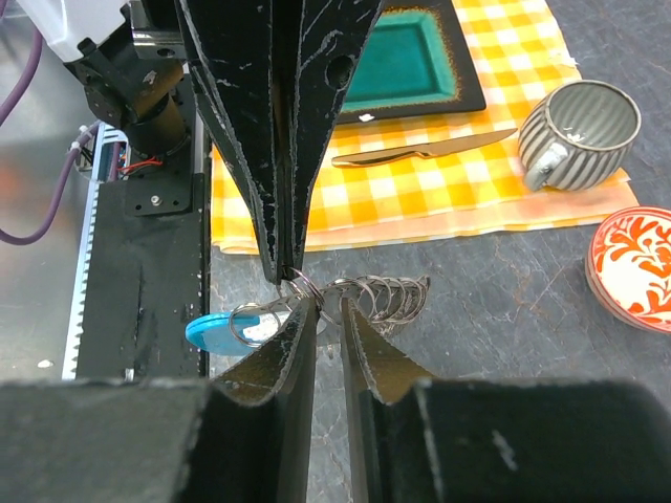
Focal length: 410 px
After a 400 millimeters push forward along its pointing axis, is the end effector still shy of the knife at [453, 146]? Yes or no? no
State the lateral offset of the knife at [453, 146] with respect to the gripper tips. Reply in plain English. 138 millimeters to the right, approximately.
